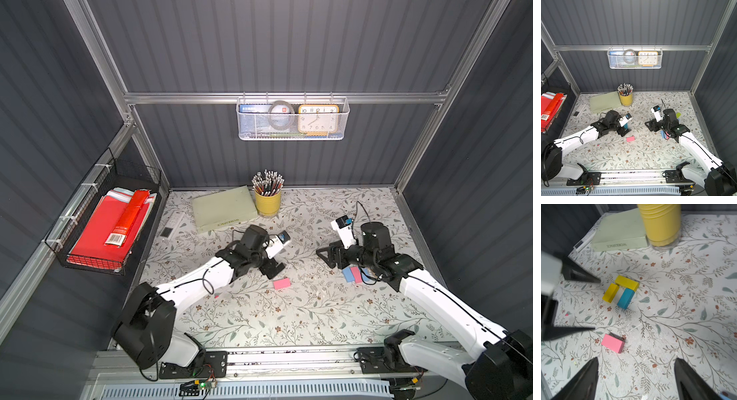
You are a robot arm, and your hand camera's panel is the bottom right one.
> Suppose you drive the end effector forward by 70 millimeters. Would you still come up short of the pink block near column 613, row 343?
Yes.
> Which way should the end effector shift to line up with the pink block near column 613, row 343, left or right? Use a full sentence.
The side of the gripper that the pink block near column 613, row 343 is on is the left.
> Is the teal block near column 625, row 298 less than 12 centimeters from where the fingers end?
No.
